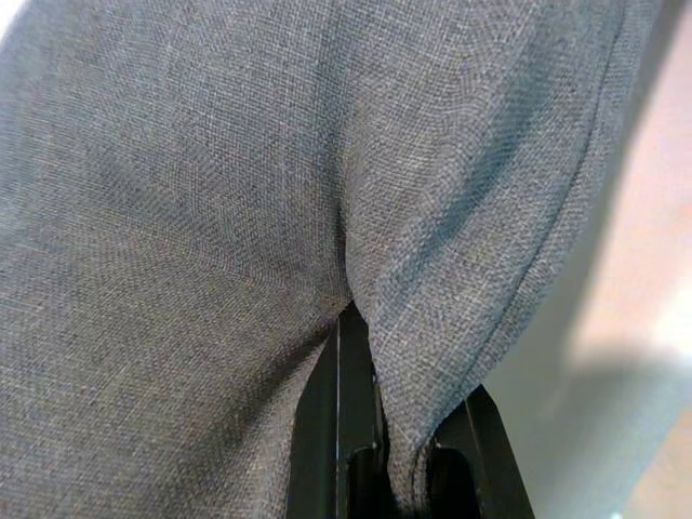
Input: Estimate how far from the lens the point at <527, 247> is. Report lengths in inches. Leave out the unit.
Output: 2.6
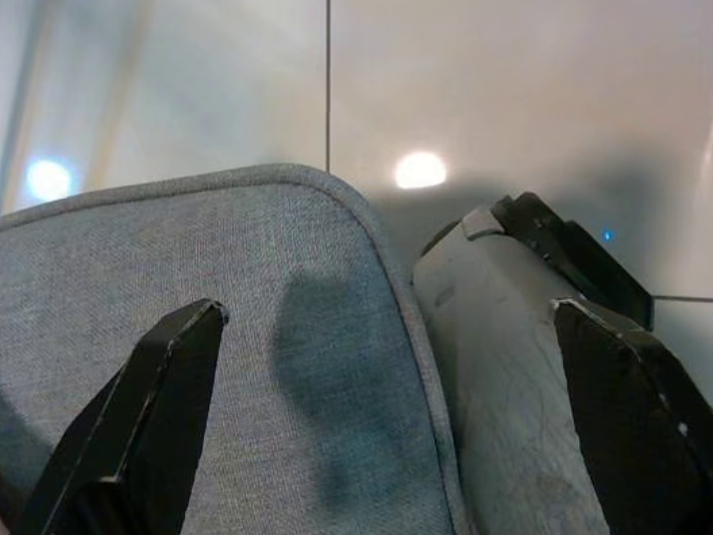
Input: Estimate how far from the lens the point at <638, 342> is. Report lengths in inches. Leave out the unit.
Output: 3.4
